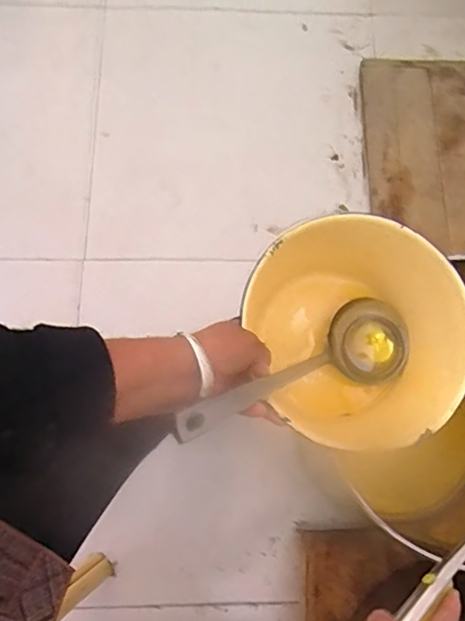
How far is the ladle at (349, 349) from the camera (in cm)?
47.7
